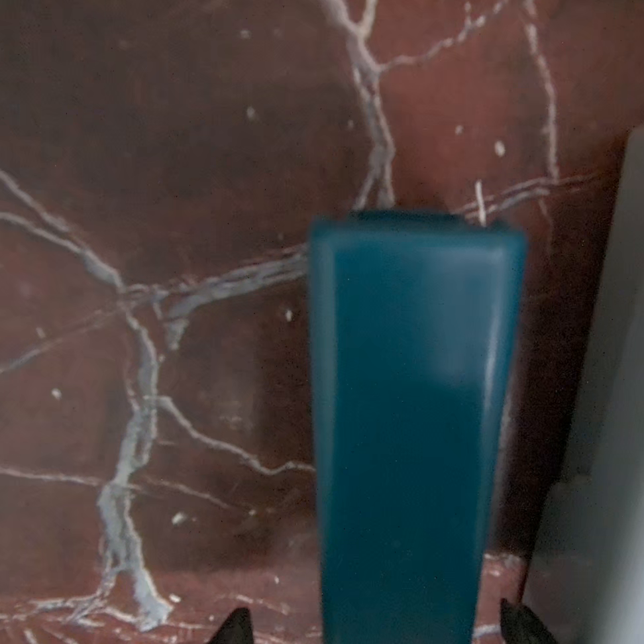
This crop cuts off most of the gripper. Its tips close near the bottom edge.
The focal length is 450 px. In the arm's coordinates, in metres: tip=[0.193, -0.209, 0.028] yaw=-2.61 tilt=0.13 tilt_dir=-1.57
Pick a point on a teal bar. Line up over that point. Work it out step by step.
Teal bar: pixel (406, 459)
Going straight down, the gripper lands at: (379, 624)
Error right in the picture: about 0.003 m
Error up in the picture: about 0.046 m
Picture right, in the arm's axes = (cos(yaw), sin(yaw)) = (cos(-2.61), sin(-2.61)) = (-0.862, -0.507)
Picture up, in the arm's axes = (-sin(yaw), cos(yaw)) = (0.507, -0.862)
Move = error right * picture right + error up * picture up = 0.003 * (-0.862, -0.507) + 0.046 * (0.507, -0.862) = (0.021, -0.041) m
New position = tip + move = (0.193, -0.209) + (0.021, -0.041) = (0.214, -0.250) m
Length of the move = sqrt(0.021^2 + (-0.041)^2) = 0.046 m
Lined up before the move (within 0.02 m)? 0.046 >= 0.02, so no
